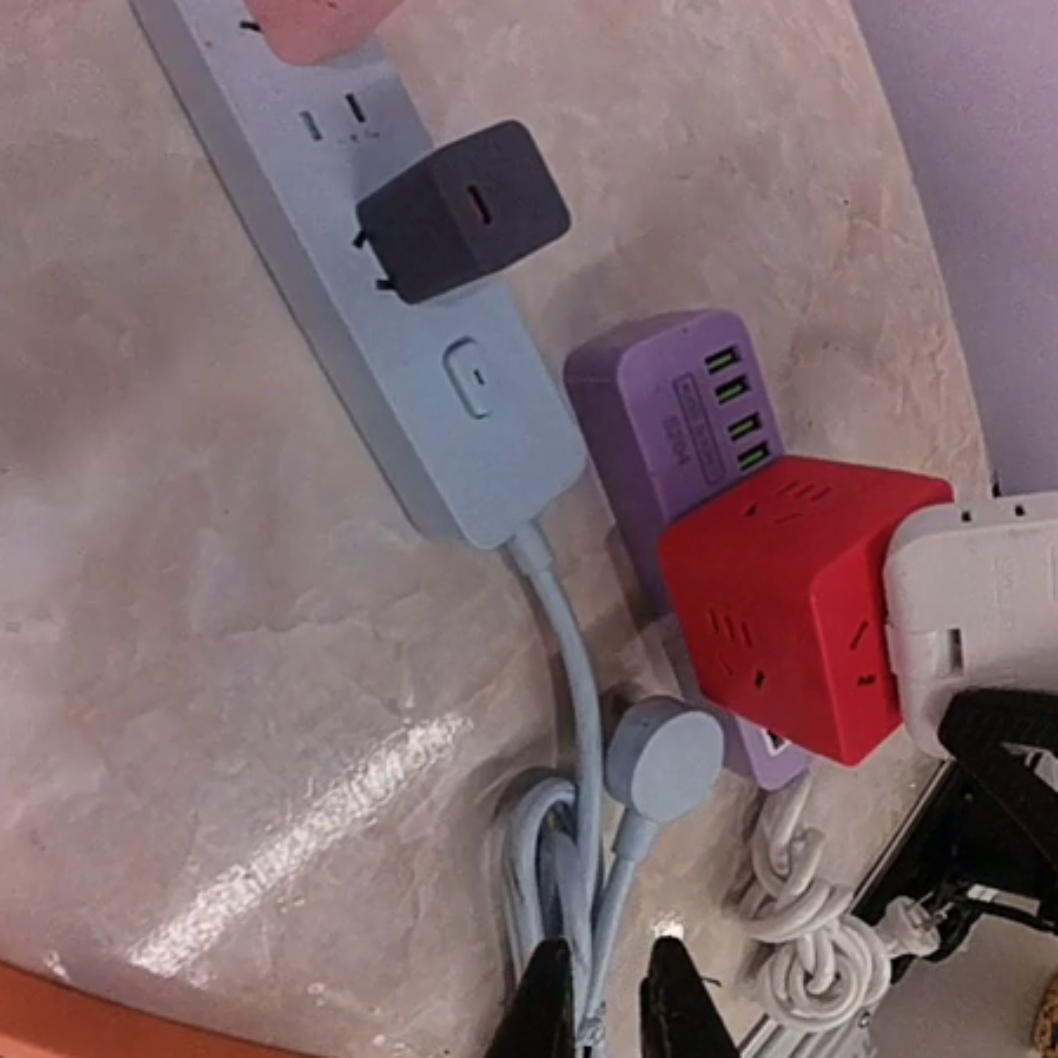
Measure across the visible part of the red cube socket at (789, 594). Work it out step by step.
Physical size ≈ 7.8 cm
Endpoints: (761, 723), (819, 461)
Apparent size = √((819 - 761)² + (723 - 461)²) = 268 px
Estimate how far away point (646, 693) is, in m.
0.276
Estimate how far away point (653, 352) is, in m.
0.233
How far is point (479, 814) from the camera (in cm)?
23.4
